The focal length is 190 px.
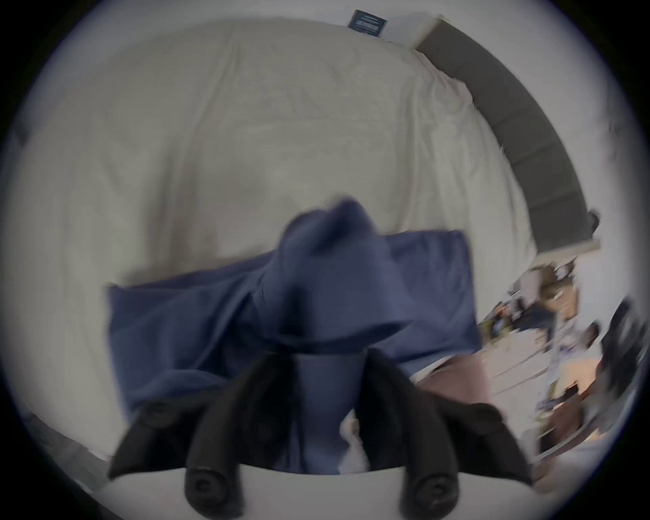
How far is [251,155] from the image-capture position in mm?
153

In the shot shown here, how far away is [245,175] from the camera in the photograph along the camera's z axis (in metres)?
0.149

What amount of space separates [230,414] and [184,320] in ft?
0.321

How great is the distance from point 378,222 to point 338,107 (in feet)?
0.544

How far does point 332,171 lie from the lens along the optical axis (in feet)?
0.603

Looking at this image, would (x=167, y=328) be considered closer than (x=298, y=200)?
Yes

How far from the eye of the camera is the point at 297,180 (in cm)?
16.8

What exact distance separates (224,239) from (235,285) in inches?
1.52

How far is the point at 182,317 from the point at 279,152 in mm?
167

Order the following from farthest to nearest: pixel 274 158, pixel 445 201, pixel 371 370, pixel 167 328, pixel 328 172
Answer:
pixel 445 201, pixel 328 172, pixel 274 158, pixel 167 328, pixel 371 370

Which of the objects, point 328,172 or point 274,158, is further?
point 328,172

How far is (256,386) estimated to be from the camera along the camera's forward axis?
0.203ft

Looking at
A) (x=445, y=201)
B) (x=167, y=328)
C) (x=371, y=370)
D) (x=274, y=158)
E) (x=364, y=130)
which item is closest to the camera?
(x=371, y=370)

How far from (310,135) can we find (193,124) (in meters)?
0.128

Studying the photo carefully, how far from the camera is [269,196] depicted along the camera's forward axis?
0.512ft

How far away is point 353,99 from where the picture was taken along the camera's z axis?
215mm

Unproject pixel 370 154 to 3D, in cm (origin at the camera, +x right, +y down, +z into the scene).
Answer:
(5.6, -13.0, 20.8)

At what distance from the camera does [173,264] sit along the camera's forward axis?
0.118 m

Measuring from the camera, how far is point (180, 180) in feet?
0.410

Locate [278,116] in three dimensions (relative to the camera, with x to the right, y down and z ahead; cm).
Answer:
(-5.1, -15.8, 16.8)

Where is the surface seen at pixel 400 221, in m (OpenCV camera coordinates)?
(0.088, -0.046, 0.211)

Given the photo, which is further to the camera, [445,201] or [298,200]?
[445,201]

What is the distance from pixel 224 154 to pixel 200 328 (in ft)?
0.488
